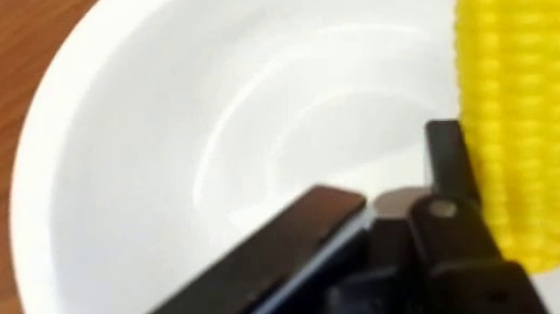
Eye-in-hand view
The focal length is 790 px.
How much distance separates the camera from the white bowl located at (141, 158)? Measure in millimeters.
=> 282 millimeters.
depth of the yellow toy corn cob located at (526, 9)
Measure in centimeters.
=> 14.1 centimeters.
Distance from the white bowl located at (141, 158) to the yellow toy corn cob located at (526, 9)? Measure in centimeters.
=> 17.0 centimeters.
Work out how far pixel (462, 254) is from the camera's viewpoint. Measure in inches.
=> 4.3 inches.
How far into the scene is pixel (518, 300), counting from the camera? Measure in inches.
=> 3.7 inches.
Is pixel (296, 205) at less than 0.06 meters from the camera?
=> No.
